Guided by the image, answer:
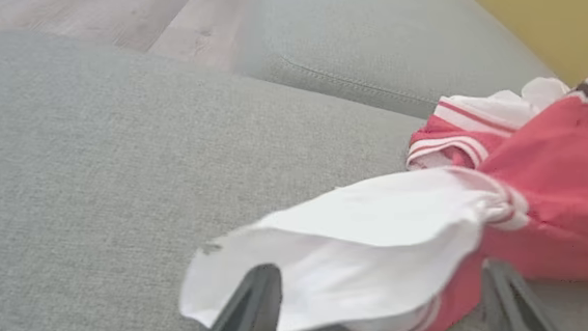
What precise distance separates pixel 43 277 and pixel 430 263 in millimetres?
159

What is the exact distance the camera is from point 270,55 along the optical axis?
2.100 ft

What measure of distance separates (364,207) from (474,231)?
0.05 m

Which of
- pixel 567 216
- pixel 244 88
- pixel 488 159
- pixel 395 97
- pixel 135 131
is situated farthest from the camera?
pixel 395 97

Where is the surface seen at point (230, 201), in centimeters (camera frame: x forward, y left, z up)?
(28.4, 3.4, -2.1)

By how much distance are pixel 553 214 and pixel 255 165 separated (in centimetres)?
17.6

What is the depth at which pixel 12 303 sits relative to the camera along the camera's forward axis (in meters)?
0.21

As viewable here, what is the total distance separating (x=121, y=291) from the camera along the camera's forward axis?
0.22m

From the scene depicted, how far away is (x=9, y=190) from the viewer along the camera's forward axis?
268 millimetres

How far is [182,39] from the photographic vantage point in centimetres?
139.5

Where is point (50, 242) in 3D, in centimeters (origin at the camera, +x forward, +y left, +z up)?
(24.1, 10.8, -3.5)

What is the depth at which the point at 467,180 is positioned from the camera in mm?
222

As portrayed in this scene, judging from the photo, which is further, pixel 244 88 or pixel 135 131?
pixel 244 88

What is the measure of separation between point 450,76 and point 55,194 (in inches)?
20.73

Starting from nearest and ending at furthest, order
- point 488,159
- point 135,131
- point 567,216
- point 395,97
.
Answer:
point 567,216, point 488,159, point 135,131, point 395,97

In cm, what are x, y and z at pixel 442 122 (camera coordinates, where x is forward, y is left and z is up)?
(35.6, -10.5, 3.0)

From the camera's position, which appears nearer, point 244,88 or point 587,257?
point 587,257

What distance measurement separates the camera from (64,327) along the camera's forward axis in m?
0.20

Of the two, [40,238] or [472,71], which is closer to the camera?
[40,238]

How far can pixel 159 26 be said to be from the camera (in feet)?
4.70

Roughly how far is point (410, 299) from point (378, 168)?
0.17 metres

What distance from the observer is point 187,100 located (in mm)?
385

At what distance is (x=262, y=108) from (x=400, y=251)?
225mm
